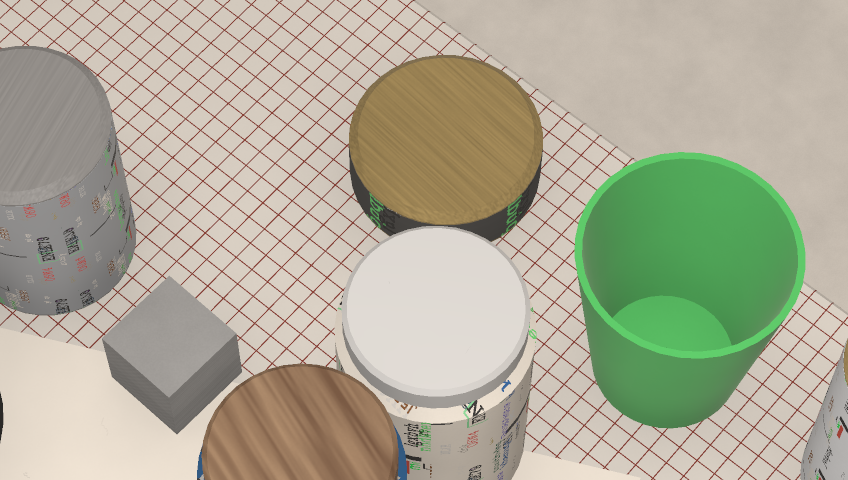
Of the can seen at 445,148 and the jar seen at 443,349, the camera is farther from the can.
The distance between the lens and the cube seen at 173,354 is one hundred one centimetres.
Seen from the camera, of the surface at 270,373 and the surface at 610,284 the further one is the surface at 610,284.
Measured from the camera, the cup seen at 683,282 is one hundred five centimetres away.
